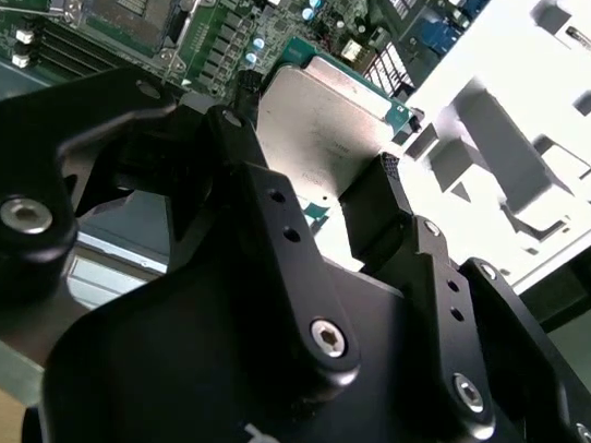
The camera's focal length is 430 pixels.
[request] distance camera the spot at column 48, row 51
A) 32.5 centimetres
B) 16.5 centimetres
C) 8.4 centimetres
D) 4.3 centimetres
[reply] A
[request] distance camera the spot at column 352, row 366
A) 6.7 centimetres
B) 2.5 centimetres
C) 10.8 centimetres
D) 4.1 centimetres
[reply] A
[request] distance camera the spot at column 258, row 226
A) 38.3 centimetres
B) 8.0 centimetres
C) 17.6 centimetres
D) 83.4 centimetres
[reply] B
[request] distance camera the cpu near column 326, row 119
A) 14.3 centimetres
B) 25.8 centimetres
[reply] A
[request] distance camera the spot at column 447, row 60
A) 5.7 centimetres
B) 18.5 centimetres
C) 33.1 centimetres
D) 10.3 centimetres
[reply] B
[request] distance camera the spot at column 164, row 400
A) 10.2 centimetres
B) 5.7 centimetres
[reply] B
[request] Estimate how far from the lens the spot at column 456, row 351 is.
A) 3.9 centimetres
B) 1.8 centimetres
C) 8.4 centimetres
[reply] C
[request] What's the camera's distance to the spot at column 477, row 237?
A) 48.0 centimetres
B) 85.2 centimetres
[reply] A
